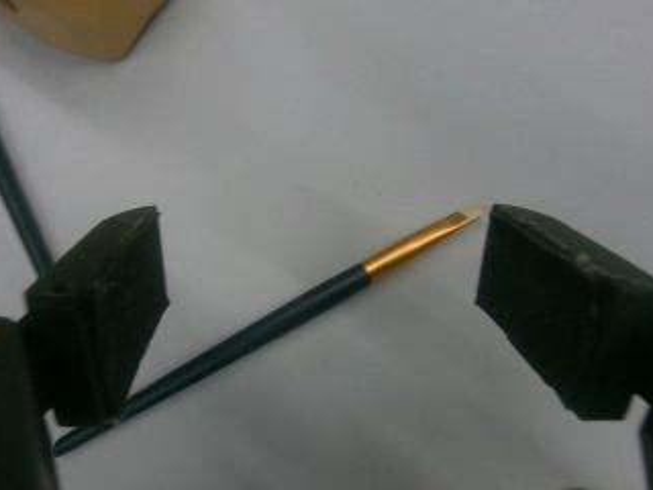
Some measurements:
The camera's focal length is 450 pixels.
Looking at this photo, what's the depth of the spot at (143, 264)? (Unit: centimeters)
8.8 cm
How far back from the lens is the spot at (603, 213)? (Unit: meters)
0.146 m
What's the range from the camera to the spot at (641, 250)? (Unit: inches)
5.6 in
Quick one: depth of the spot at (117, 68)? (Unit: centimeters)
15.9 cm
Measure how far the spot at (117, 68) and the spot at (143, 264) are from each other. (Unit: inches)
4.3 in
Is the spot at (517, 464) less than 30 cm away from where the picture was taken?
Yep
